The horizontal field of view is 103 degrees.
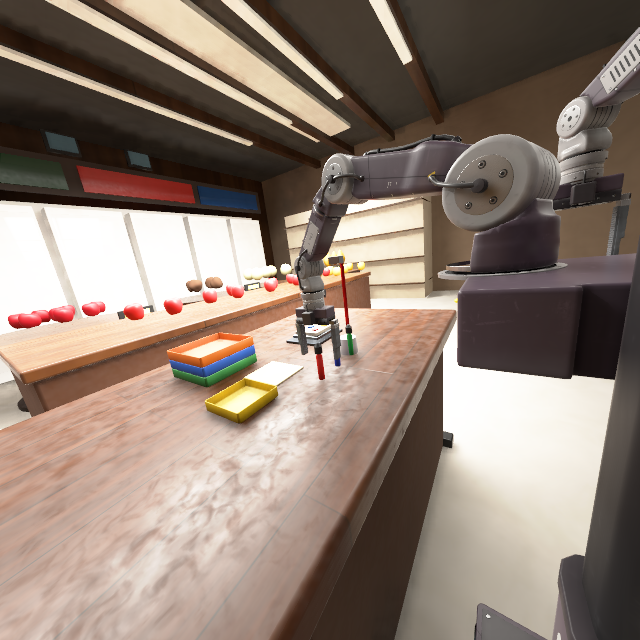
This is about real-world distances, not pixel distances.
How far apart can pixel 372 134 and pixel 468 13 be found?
3.161m

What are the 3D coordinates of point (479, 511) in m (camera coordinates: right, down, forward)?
(0.733, 0.879, 1.159)

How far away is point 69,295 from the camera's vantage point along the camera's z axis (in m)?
4.226

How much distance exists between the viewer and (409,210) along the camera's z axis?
560.3 centimetres

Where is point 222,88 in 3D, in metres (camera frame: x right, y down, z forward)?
(-1.400, -3.323, 3.621)

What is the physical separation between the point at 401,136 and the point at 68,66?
605.3cm

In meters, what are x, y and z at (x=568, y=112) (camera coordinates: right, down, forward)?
(0.484, -0.405, 0.492)

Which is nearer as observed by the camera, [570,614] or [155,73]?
[570,614]

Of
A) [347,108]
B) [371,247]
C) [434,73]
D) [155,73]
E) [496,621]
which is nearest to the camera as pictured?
[496,621]

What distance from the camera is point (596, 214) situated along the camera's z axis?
4.732 m

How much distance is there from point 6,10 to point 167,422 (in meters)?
4.774

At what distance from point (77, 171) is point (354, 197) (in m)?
6.010

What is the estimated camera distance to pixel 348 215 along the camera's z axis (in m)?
6.381

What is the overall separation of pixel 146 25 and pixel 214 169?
4.719 metres

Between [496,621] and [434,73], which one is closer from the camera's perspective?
[496,621]

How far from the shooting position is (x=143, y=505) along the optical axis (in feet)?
1.379

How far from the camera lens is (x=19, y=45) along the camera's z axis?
273.1cm

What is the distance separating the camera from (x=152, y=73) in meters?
3.558

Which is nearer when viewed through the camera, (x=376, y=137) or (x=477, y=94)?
(x=477, y=94)

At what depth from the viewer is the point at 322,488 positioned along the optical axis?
0.410 metres

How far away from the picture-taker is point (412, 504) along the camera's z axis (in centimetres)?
93.7

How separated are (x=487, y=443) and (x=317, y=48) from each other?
5.019m

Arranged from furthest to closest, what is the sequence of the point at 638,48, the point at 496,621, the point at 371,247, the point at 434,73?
the point at 371,247
the point at 434,73
the point at 496,621
the point at 638,48
